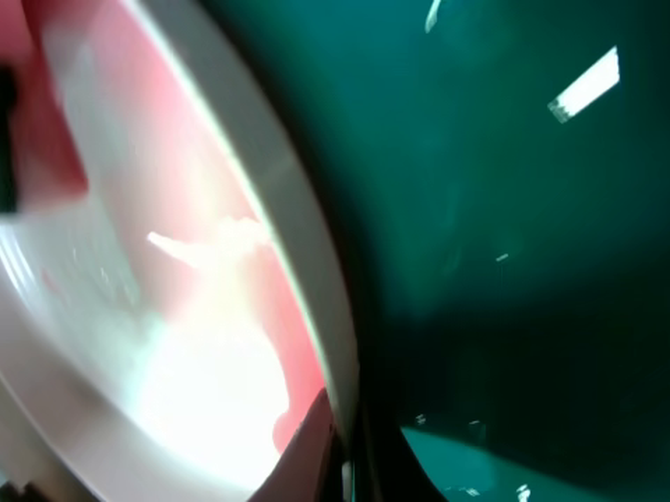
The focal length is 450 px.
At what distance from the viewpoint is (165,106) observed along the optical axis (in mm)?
101

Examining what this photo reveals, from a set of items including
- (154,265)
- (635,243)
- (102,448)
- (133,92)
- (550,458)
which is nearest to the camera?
(635,243)

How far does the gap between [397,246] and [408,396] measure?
0.116ft

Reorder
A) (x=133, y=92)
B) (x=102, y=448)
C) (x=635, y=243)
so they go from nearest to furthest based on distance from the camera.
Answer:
(x=635, y=243) → (x=133, y=92) → (x=102, y=448)

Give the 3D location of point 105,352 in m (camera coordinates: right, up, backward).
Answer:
(-0.088, -0.039, -0.176)

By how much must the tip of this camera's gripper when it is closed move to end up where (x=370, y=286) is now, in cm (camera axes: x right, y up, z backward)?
(0.5, 2.7, 0.4)

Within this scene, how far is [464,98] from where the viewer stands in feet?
0.22

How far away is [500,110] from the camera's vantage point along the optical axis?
6.4 centimetres

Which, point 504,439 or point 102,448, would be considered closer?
point 504,439

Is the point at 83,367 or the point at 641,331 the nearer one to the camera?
the point at 641,331

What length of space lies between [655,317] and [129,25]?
0.369 ft

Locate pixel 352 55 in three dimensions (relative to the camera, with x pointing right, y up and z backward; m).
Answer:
(0.003, 0.032, -0.074)

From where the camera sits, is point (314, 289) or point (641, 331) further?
point (314, 289)

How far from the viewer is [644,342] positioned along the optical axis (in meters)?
0.07

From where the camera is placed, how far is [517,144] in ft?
0.21

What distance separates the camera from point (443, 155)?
7.2cm

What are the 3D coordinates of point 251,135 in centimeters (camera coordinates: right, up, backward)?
(-1.6, 2.2, -8.5)

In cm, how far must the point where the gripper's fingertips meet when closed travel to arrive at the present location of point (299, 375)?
1.9

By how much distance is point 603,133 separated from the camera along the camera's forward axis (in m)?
0.06

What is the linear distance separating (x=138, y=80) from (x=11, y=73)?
0.04 m

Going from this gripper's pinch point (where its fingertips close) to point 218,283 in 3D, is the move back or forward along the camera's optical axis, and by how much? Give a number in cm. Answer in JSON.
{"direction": "forward", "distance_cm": 2.2}

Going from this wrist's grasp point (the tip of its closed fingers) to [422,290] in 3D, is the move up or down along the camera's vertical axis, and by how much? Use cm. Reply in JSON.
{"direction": "up", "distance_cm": 2.7}

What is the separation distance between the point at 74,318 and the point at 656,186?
0.626 feet

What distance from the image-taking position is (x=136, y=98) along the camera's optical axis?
0.347 ft

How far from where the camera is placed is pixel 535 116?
0.06 meters
